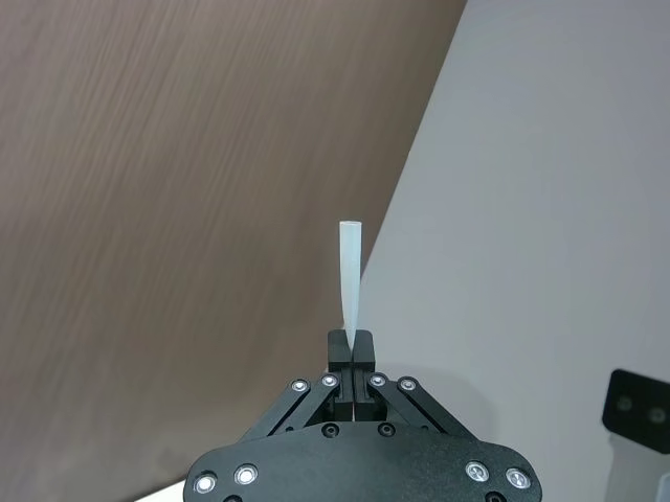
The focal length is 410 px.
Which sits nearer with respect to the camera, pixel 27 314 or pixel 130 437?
pixel 27 314

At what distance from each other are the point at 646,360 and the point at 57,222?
30.70 inches

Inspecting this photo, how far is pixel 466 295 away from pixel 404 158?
295 millimetres

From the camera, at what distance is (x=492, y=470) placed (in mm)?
123

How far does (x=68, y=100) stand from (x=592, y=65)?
2.525 feet

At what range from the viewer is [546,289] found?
70.0 centimetres

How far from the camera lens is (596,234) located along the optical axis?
66.7 centimetres

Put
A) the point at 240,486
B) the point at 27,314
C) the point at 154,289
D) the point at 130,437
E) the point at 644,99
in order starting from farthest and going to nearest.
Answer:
the point at 644,99 → the point at 130,437 → the point at 154,289 → the point at 27,314 → the point at 240,486

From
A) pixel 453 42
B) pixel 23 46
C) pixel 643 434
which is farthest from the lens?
pixel 453 42

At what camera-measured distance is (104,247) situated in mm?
360

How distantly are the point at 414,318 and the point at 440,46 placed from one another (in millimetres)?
527

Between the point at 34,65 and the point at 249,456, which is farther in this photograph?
the point at 34,65

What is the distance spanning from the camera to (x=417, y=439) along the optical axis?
0.431 feet

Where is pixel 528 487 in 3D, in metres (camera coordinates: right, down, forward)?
(0.053, 0.065, 0.112)

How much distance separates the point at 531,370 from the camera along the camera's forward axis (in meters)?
0.700

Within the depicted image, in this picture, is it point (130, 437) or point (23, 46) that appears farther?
point (130, 437)

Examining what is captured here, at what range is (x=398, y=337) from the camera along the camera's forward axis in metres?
0.804

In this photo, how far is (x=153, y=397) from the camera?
1.552ft

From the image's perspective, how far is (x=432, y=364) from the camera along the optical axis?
0.772 m

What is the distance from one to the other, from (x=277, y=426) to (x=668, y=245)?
70.7 cm

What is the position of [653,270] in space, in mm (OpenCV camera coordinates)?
(489, 27, 624)

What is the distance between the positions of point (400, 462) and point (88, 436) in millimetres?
418

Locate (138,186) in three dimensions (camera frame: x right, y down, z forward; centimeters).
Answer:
(-17.5, -6.0, 36.8)
